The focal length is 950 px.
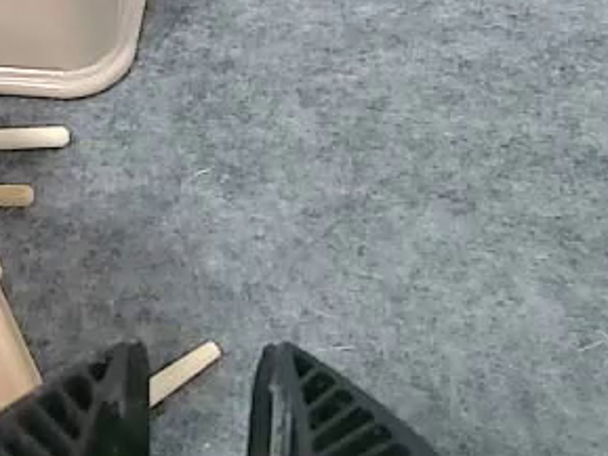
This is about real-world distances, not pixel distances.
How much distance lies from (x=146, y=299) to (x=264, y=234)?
0.034 m

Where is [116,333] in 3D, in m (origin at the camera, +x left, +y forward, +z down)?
(0.043, 0.218, 0.024)

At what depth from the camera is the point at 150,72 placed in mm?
271

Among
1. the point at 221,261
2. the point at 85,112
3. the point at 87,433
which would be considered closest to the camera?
the point at 87,433

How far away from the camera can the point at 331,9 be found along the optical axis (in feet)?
0.949

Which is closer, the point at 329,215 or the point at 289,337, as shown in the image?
the point at 289,337

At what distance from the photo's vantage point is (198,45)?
0.914 feet

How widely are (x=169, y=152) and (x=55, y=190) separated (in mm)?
32

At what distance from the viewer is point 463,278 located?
23.1 cm

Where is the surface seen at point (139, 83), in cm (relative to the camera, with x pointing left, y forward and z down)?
(4.7, 26.8, -4.2)

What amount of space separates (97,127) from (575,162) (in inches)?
5.02

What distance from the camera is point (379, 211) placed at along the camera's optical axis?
24.2 cm

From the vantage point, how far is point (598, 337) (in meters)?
0.222

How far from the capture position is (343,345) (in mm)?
218

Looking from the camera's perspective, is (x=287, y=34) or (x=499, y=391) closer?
(x=499, y=391)

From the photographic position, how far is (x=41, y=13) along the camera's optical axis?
0.799 feet

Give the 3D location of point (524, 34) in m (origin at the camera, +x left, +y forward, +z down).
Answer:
(-0.065, 0.284, -0.057)

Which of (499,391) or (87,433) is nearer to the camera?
(87,433)

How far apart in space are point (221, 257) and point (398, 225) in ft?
0.147

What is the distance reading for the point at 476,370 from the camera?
0.708ft

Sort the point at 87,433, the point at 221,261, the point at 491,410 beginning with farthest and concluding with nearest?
the point at 221,261 > the point at 491,410 > the point at 87,433

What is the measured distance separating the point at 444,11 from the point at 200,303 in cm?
12.5

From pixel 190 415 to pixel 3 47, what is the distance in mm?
116
